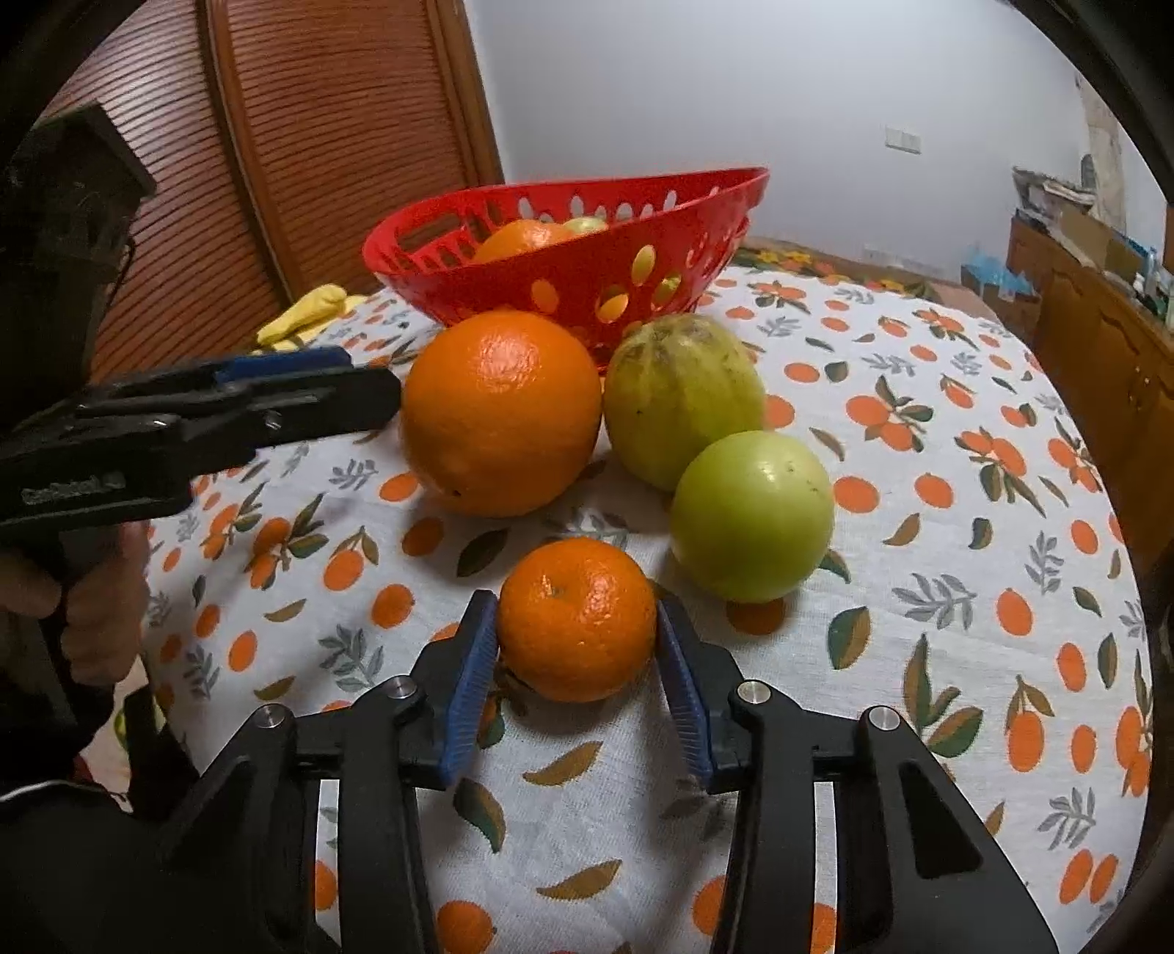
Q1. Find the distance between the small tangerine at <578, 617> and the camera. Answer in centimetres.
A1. 10.5 centimetres

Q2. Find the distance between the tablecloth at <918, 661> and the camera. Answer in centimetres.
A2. 10.7 centimetres

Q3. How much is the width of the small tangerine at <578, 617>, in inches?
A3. 1.6 inches

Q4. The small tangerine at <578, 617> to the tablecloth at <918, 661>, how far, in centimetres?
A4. 11.3 centimetres

